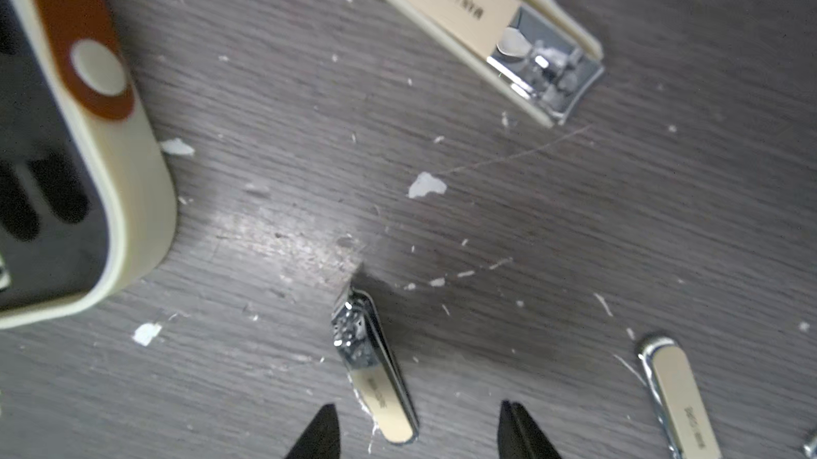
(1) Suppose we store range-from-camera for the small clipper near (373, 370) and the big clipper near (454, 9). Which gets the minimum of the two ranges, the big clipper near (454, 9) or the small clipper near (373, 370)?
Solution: the big clipper
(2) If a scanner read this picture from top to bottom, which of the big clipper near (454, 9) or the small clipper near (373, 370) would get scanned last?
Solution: the small clipper
